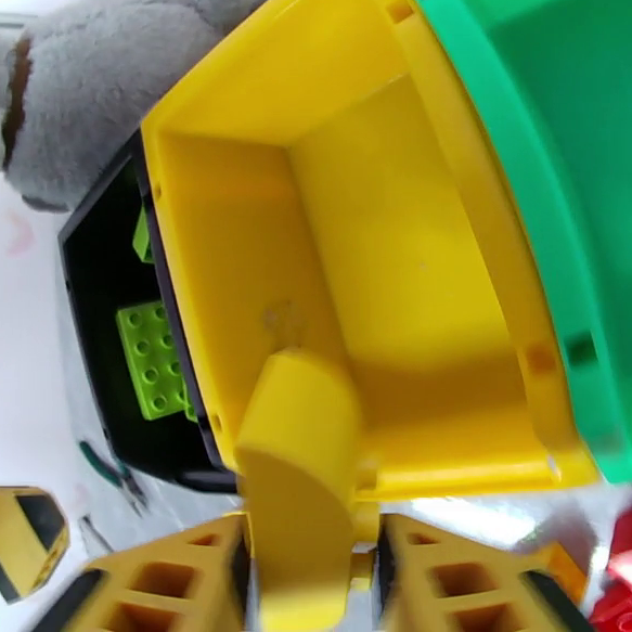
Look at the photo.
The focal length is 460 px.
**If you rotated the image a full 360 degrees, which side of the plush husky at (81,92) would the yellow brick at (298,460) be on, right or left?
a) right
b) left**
a

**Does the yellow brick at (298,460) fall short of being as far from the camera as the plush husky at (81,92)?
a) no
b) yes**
b

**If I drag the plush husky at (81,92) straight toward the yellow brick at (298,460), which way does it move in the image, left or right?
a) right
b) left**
a

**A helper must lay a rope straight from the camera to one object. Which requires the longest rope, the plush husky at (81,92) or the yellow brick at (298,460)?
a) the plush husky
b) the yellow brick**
a

